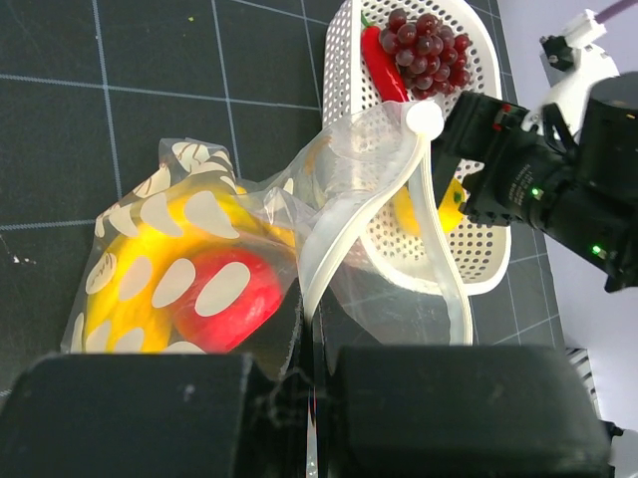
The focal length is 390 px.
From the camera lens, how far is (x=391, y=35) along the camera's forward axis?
430 millimetres

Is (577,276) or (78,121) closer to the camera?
(78,121)

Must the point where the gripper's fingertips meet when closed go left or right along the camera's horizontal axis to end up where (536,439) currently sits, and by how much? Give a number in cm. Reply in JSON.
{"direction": "right", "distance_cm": 2.0}

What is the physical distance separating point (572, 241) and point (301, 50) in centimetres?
32.9

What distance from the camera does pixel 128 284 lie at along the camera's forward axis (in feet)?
0.805

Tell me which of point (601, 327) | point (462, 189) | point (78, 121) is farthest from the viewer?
point (601, 327)

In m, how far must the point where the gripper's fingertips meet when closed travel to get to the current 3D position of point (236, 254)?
0.132

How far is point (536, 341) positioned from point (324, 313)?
0.639 metres

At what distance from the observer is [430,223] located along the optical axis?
18.1cm

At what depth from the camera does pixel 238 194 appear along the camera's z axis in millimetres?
288

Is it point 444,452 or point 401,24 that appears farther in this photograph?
point 401,24

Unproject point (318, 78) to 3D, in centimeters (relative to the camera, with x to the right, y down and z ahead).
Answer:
(-0.2, -18.2, 43.6)

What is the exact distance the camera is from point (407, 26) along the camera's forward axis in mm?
418

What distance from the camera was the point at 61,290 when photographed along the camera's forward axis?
10.77 inches

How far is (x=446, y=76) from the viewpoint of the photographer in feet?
1.498

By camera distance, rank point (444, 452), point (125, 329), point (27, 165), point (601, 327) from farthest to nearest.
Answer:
point (601, 327), point (27, 165), point (125, 329), point (444, 452)

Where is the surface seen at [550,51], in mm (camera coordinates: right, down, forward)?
(170, -140, 285)

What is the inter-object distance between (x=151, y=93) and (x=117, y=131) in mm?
47

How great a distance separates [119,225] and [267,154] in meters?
0.166

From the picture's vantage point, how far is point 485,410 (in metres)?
0.031

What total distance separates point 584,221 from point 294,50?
1.074 ft

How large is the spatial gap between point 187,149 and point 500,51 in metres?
0.641

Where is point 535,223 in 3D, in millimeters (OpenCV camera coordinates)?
(158, -13, 285)

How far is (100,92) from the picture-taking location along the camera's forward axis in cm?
30.6

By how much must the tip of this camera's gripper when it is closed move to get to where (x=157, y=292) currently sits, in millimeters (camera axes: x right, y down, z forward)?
(-100, 14, 99)

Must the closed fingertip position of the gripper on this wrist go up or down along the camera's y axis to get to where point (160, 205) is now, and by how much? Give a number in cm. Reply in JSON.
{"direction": "up", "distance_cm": 4.3}
